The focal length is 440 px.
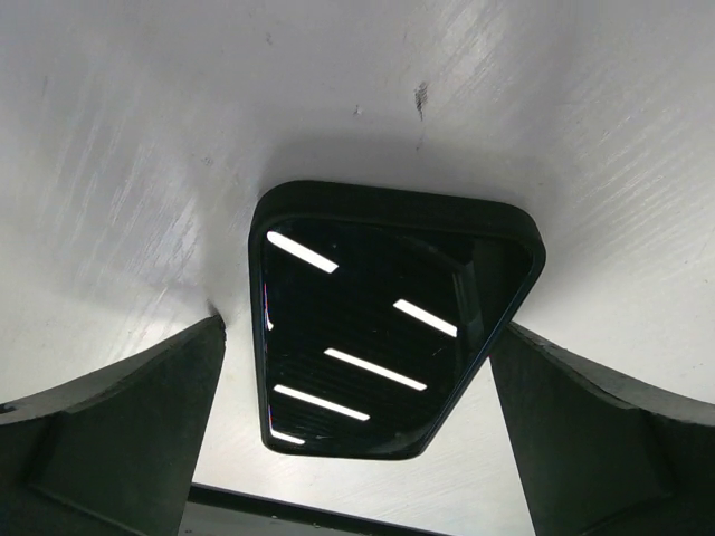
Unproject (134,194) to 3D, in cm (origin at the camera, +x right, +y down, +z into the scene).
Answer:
(-5.6, -2.0, 10.8)

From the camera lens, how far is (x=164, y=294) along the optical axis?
5.40 inches

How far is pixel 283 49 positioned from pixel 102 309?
0.357 ft

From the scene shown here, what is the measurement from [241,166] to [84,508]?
7.3 centimetres

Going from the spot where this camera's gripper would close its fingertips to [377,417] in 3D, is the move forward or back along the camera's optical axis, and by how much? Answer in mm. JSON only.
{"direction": "forward", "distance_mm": 29}

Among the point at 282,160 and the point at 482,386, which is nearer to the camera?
the point at 282,160

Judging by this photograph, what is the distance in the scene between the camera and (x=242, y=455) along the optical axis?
9.58 inches

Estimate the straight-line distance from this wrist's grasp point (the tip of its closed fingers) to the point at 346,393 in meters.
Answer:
0.03

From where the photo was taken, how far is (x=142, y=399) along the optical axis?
0.09 metres

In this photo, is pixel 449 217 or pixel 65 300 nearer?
pixel 449 217

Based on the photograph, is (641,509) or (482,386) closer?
(641,509)

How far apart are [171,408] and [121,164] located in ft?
0.20

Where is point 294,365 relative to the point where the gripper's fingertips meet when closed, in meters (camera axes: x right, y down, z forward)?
(-0.021, 0.014, 0.002)

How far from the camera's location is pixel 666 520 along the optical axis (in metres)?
0.07

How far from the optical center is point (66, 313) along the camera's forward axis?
0.15 meters

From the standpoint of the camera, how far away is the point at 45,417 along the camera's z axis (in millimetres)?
67

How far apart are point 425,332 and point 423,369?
0.072 ft

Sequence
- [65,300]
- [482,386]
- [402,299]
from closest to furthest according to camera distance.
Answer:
[402,299] < [65,300] < [482,386]

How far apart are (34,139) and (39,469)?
7.2 centimetres

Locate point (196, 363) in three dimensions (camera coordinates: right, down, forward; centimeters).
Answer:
(-4.6, 2.5, 12.3)

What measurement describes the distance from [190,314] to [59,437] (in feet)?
0.26

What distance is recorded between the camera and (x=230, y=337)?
6.08 inches

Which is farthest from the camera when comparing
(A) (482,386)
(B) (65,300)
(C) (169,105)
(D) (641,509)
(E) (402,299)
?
(A) (482,386)

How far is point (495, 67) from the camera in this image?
83 millimetres

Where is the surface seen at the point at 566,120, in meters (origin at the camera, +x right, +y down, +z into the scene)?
(0.043, -0.032, 0.090)

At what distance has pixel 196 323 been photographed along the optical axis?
0.13 metres

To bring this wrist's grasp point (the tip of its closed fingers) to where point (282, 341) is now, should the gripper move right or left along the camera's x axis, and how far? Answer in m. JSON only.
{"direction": "left", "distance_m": 0.022}
